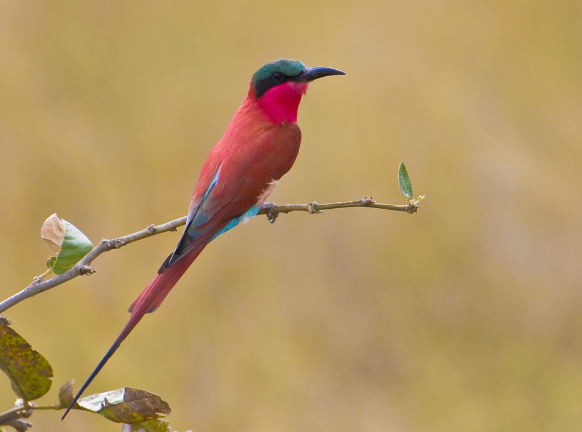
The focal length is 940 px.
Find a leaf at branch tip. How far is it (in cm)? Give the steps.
Location: (126, 406)
Edges: (78, 402), (170, 409)
Size in the image = √((170 − 78)² + (409 − 402)²) = 92 px
Real size ≈ 7.0 cm
Distance = focal length × real size ÷ size in the image = 940 × 7.0 ÷ 92 = 71.5 cm
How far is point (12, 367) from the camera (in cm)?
72.9
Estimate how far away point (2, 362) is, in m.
0.727
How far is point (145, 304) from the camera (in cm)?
89.3
